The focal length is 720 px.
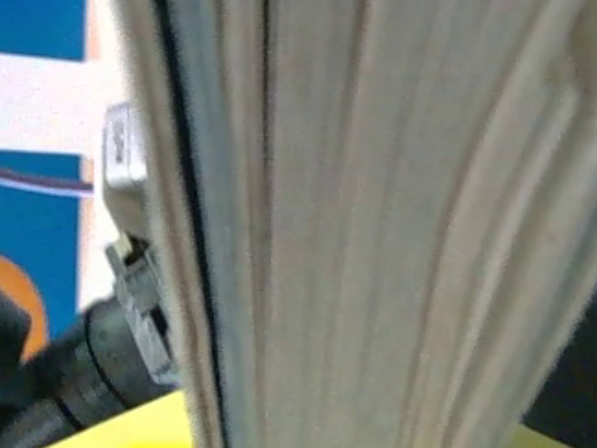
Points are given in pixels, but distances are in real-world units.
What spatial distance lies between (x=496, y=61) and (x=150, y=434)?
50mm

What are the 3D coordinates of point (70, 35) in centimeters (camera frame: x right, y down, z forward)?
(-26.1, -21.6, 81.0)

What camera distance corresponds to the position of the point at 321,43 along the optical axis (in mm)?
54

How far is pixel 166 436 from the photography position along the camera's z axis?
0.075 m

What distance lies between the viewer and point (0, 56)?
0.775 m

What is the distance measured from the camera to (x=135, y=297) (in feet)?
0.902

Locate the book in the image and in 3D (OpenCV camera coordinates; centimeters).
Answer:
(419, 74), at (0.9, -1.2, 5.5)

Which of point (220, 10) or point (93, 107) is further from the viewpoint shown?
point (93, 107)

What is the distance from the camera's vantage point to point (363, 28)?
0.176 feet

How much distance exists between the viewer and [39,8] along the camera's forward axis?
0.798m

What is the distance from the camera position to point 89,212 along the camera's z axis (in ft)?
2.613

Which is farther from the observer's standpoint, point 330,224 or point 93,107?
point 93,107

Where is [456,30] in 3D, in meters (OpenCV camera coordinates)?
(0.012, -0.015, 0.054)

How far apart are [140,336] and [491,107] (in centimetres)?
23.5

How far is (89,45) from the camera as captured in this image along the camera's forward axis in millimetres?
818

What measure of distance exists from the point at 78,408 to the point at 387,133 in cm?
27.6
